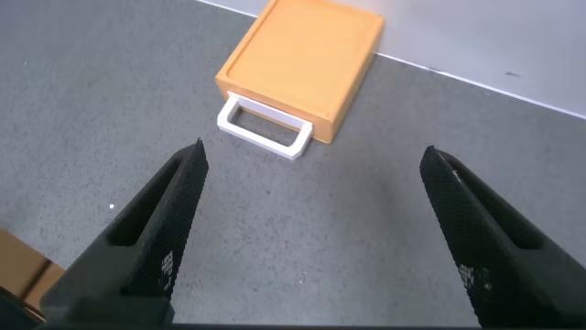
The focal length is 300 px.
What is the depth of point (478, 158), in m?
0.448
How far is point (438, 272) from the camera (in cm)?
39.4
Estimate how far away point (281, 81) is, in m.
0.445
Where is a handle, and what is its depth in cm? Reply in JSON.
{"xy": [291, 151], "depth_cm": 43.6}
